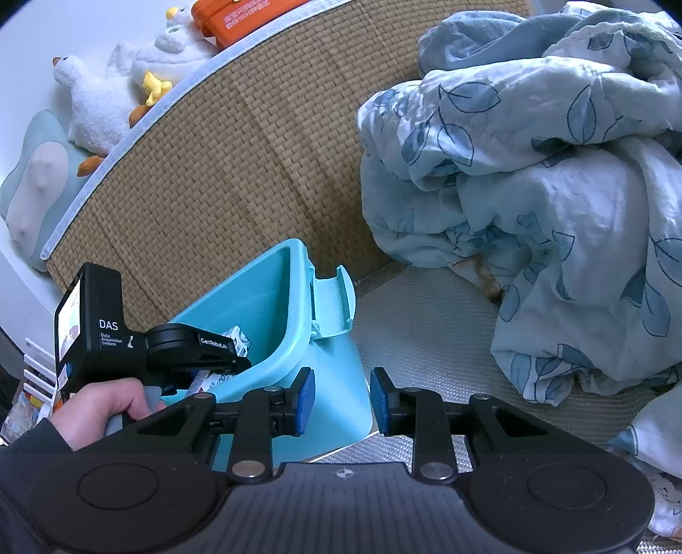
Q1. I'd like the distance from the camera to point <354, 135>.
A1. 419 mm

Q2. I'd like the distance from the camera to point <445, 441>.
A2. 66 mm

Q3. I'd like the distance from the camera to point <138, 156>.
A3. 392 mm

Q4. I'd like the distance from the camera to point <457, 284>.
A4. 344 mm

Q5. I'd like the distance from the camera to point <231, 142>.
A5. 408 mm

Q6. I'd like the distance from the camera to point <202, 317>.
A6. 367 mm

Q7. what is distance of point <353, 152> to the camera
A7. 427 mm

